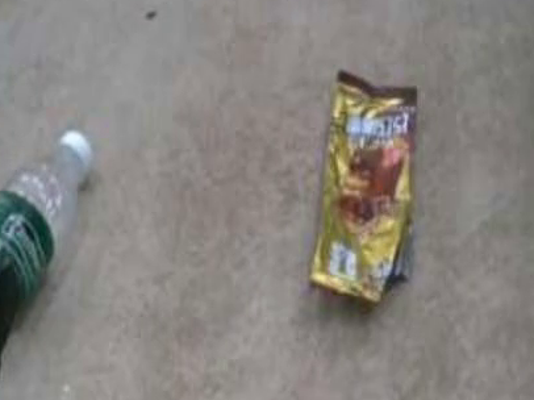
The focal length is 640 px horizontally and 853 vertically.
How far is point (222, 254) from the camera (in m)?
0.518
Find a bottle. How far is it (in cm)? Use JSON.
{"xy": [23, 228], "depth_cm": 48.9}
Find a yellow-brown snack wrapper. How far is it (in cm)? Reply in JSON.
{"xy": [364, 228], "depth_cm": 49.6}
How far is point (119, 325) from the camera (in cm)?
49.1
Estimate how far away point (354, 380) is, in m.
0.435
